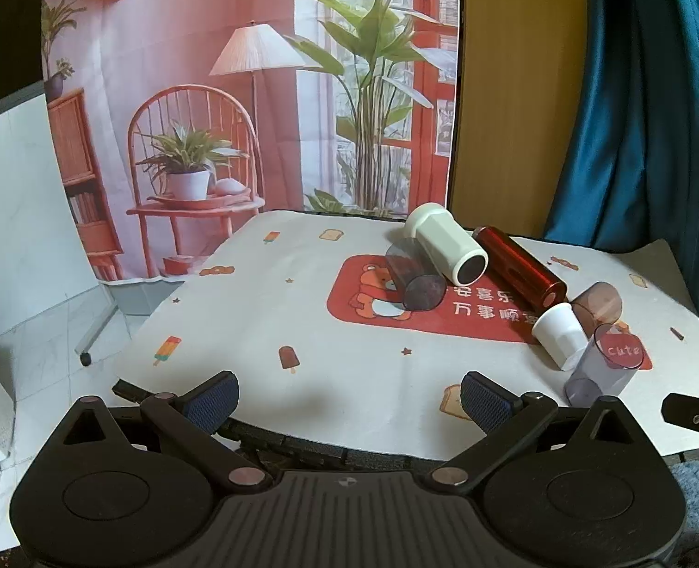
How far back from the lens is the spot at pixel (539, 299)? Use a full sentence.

The distance between the lens and the spot at pixel (539, 299) is 42.9 cm.

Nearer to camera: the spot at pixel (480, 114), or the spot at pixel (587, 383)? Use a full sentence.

Between the spot at pixel (587, 383) and the spot at pixel (480, 114), the nearer to the camera turns out to be the spot at pixel (587, 383).

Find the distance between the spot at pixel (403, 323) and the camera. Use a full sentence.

The camera is separated from the spot at pixel (403, 323) by 44.3 cm.

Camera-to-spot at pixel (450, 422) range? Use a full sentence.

From the lens, the spot at pixel (450, 422) is about 31.8 cm away.

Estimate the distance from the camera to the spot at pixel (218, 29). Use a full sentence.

The camera sees the spot at pixel (218, 29) at a depth of 61.0 cm.

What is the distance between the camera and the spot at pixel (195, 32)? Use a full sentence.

The camera sees the spot at pixel (195, 32) at a depth of 60.8 cm.

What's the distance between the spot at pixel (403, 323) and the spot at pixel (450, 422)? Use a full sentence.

Measured point to point, the spot at pixel (403, 323) and the spot at pixel (450, 422) are 15.6 cm apart.

